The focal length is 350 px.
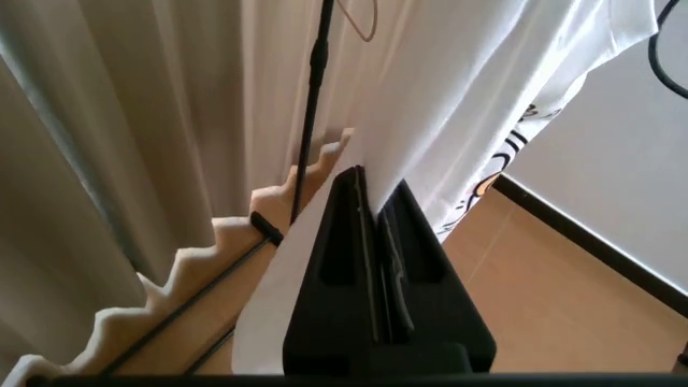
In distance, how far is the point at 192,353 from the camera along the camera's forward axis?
3.375 feet

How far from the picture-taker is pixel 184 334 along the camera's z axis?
41.54 inches

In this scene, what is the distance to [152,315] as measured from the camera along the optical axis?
1.065m

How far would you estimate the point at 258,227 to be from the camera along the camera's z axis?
131.9 centimetres

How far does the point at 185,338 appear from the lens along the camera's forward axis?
1.052 metres

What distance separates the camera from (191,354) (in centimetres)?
102.6

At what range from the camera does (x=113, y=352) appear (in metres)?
0.986

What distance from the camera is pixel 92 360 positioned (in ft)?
3.160

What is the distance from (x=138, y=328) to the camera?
1.035 m
